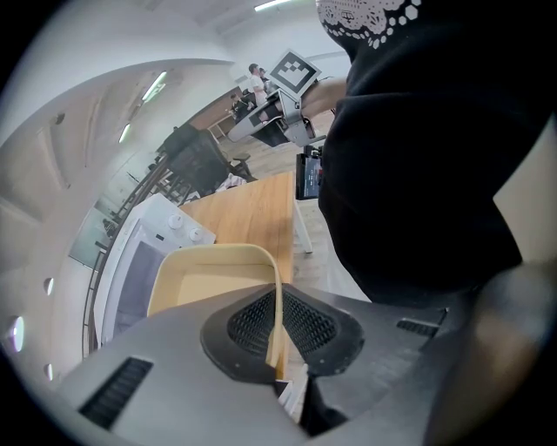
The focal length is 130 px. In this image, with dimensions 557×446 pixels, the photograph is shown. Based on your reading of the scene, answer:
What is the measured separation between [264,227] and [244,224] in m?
0.086

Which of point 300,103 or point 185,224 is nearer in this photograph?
point 300,103

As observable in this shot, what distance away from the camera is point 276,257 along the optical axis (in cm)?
34.3

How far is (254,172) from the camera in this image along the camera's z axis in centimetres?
212.8

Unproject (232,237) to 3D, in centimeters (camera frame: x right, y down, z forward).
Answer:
(-15.7, 6.1, 43.7)

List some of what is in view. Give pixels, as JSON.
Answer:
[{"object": "container", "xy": [204, 281]}]

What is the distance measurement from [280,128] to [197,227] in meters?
0.354

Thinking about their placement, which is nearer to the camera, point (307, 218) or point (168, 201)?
point (168, 201)

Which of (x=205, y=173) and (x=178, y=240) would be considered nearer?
(x=178, y=240)

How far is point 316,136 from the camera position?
215mm

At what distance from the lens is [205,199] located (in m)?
0.652

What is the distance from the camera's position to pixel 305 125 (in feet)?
0.657

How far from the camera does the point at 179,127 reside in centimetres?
84.0

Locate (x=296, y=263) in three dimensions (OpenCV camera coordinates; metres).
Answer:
(0.151, 0.364, 1.054)

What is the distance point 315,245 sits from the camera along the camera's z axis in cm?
107.8

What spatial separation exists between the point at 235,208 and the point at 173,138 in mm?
1036

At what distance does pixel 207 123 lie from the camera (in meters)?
3.616

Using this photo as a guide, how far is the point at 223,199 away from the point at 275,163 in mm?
1692
